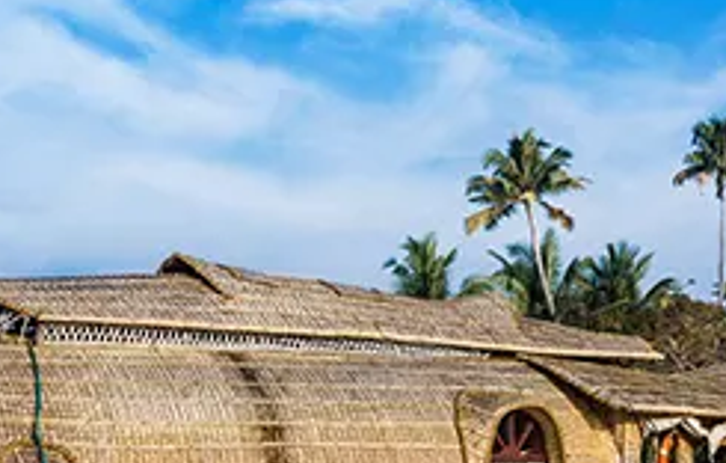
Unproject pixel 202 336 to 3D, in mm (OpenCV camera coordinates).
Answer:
(-1690, 1115, 13189)

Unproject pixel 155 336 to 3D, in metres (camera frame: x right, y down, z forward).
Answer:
(-2.14, 1.09, 12.83)

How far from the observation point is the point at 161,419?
461 inches

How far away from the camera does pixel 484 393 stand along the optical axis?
13846 mm

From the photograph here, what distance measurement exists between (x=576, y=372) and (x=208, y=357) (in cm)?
453

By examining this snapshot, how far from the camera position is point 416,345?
48.2 feet

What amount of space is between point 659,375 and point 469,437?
3.73 meters

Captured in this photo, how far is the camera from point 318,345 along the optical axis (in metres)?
14.0

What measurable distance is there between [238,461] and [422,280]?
24.5m

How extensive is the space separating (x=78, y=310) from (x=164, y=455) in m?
1.84

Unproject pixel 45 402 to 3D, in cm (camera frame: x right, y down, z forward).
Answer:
(-293, 158, 1129)

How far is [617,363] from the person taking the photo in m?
17.1

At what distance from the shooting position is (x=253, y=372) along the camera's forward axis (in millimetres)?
12919

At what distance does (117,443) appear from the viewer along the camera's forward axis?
11.4 m

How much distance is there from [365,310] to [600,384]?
276 centimetres

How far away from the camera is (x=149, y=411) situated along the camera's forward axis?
11.7 m

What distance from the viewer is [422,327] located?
14900mm

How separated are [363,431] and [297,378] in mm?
901
